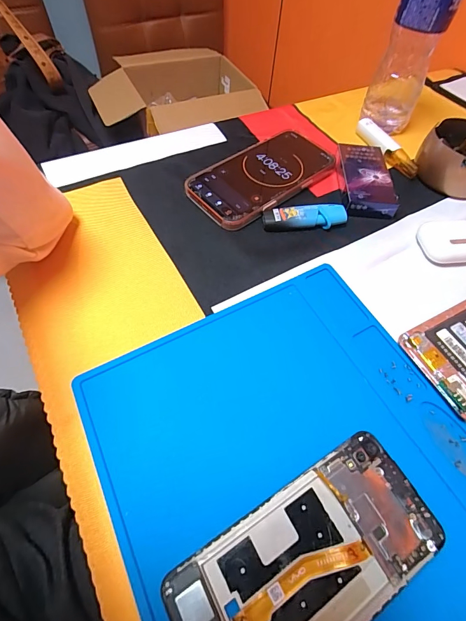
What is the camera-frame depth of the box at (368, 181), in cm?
39.0
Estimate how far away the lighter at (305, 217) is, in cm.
35.4
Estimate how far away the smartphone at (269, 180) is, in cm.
38.9
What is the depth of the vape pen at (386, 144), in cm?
43.5
